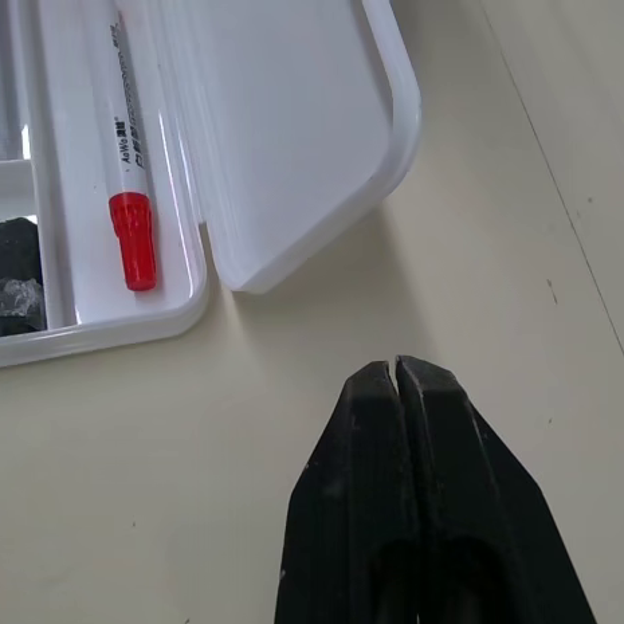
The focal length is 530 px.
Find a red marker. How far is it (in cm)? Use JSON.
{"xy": [122, 141], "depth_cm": 18.6}
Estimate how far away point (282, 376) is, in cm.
18.7
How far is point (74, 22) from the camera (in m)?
0.20
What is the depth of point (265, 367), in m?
0.19
